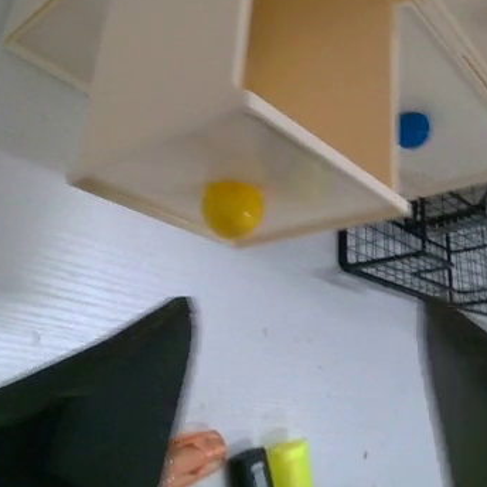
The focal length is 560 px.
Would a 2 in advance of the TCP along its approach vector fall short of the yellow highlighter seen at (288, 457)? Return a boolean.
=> false
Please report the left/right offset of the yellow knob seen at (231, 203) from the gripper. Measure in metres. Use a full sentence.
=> The left/right displacement of the yellow knob seen at (231, 203) relative to the tool tip is 0.021 m left.
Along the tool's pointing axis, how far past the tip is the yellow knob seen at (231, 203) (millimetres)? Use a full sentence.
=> Counting only the direction the gripper points, the yellow knob seen at (231, 203) is ahead of the jaw tips by 30 mm.
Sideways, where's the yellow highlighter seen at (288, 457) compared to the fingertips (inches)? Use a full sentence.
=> The left/right gap between the gripper fingers and the yellow highlighter seen at (288, 457) measures 0.6 in left.
